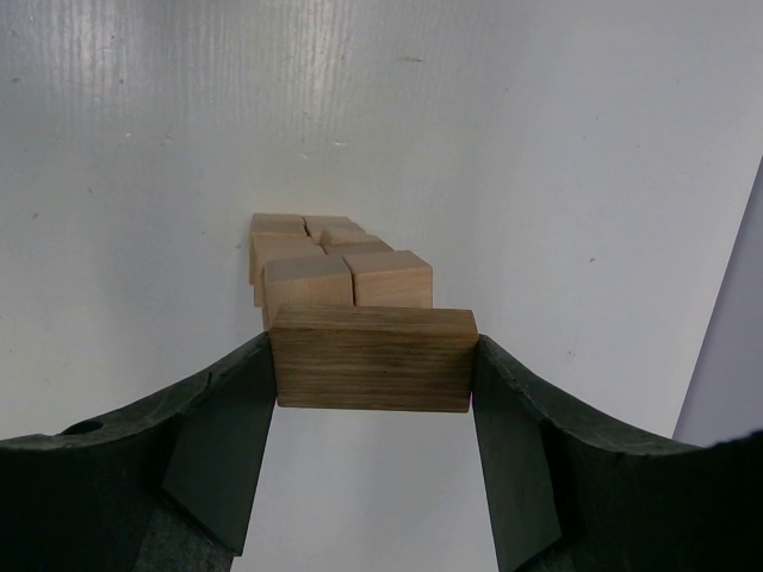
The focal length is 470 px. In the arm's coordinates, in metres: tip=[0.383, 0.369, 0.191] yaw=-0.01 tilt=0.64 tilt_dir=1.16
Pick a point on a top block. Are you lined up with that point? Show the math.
Top block: at (372, 343)
Where the gripper would land if lowered vertically: (374, 341)
Offset right in the image ≈ -0.004 m
Offset up in the image ≈ 0.006 m
Image right, in the arm's axes = (cos(yaw), sin(yaw)) = (cos(-0.01), sin(-0.01)) = (1.000, -0.010)
Image up, in the arm's axes = (-sin(yaw), cos(yaw)) = (0.010, 1.000)
Move = offset right * image right + offset up * image up = -0.004 * (1.000, -0.010) + 0.006 * (0.010, 1.000) = (-0.004, 0.006) m
Target = tip + move = (0.383, 0.369) + (-0.004, 0.006) = (0.379, 0.375) m
Length of the move = sqrt((-0.004)^2 + 0.006^2) = 0.007 m
Lined up (within 0.02 m)? 0.007 < 0.02, so yes
